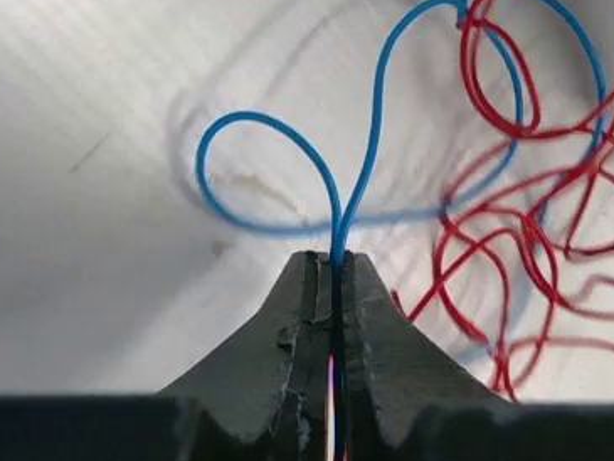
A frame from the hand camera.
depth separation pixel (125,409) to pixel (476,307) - 18.9 centimetres.
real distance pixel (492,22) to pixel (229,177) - 8.9 centimetres.
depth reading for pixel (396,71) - 18.4 centimetres.
